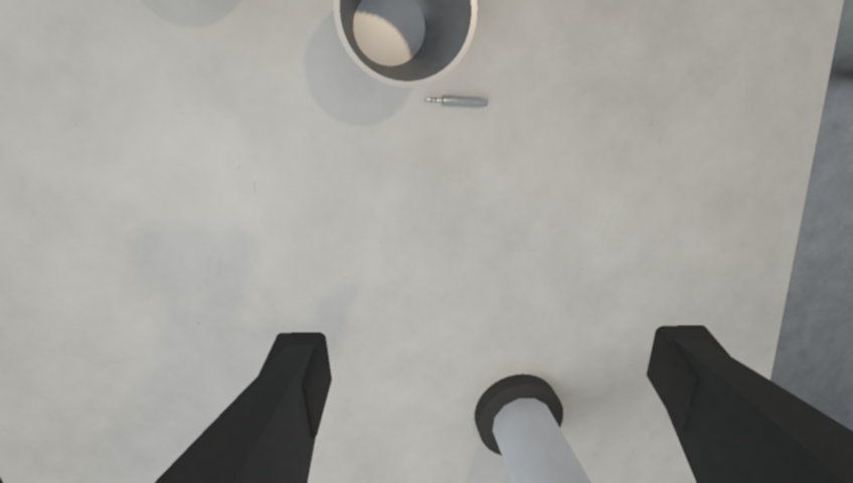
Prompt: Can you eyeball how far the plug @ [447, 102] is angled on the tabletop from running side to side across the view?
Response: ~3°

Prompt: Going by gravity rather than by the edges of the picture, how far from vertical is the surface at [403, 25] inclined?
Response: ~90°

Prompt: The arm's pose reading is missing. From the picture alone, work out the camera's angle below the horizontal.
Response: ~69°

